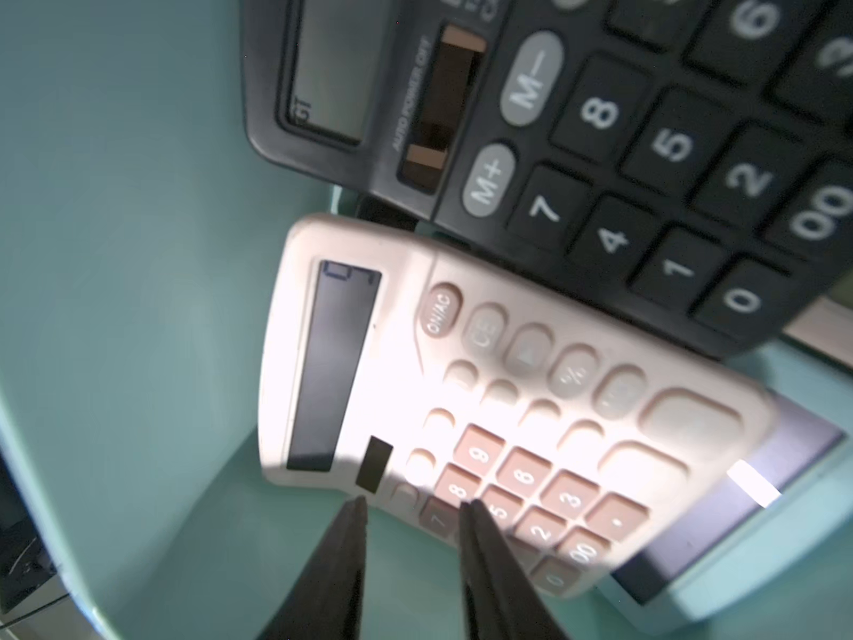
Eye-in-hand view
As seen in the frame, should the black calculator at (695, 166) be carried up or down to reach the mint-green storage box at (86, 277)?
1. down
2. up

1

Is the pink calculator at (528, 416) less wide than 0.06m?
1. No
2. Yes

1

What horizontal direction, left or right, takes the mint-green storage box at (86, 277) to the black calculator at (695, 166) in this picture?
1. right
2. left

1

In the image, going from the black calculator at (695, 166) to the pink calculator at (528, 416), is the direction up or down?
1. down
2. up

1

